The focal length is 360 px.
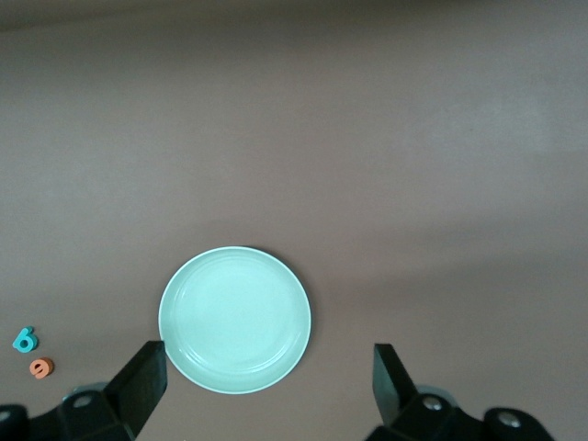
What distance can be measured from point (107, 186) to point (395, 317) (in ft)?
1.415

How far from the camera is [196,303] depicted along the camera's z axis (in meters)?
0.482

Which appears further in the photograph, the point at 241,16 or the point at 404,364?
the point at 404,364

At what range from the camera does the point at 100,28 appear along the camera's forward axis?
18.04 inches

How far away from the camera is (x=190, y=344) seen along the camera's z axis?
1.587ft

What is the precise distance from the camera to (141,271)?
0.483 metres

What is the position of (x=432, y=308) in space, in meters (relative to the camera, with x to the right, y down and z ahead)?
(0.189, 0.120, 0.494)

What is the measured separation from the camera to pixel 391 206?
482mm

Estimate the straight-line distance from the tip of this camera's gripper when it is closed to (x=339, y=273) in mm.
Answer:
332

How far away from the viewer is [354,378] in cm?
50.0

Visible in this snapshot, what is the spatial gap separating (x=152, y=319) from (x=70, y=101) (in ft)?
1.018

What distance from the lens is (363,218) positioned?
48.3 centimetres

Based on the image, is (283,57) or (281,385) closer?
(283,57)

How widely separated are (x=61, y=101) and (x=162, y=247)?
0.233 meters

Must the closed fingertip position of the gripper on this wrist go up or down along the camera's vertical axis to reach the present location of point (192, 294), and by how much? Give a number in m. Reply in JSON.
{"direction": "down", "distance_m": 0.039}

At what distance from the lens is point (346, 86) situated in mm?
469

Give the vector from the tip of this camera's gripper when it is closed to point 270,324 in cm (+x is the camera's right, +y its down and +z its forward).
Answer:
(-2.5, 8.1, 32.3)

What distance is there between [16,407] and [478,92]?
54.2 cm

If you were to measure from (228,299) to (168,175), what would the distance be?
0.604 ft

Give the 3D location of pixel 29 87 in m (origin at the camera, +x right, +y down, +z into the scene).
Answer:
(-0.350, -0.176, 0.462)

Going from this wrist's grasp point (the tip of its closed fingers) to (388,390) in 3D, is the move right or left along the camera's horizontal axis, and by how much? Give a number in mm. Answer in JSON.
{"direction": "right", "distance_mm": 43}

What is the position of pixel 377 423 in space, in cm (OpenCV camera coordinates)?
(11.6, 28.9, 50.6)

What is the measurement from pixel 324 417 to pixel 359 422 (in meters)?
0.051

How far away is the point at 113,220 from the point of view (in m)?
0.477
